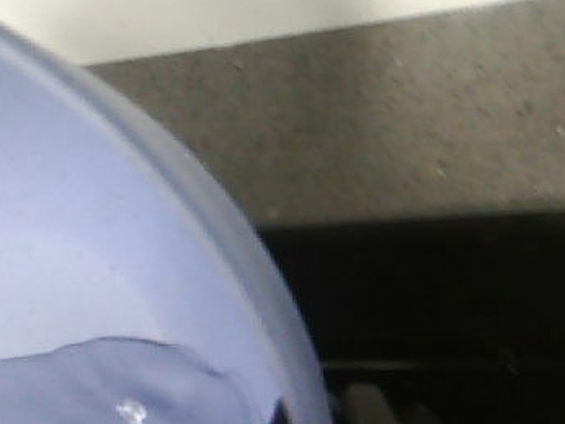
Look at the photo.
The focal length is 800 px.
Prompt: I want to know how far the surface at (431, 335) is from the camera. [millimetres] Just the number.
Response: 312

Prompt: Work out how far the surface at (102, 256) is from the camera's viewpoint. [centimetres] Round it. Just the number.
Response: 15

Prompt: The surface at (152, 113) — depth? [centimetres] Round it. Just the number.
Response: 42

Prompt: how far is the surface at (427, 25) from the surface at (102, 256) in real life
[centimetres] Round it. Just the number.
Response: 27

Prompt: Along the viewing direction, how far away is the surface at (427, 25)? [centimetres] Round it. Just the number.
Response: 38

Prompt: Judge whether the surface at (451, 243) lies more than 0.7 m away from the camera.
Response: no

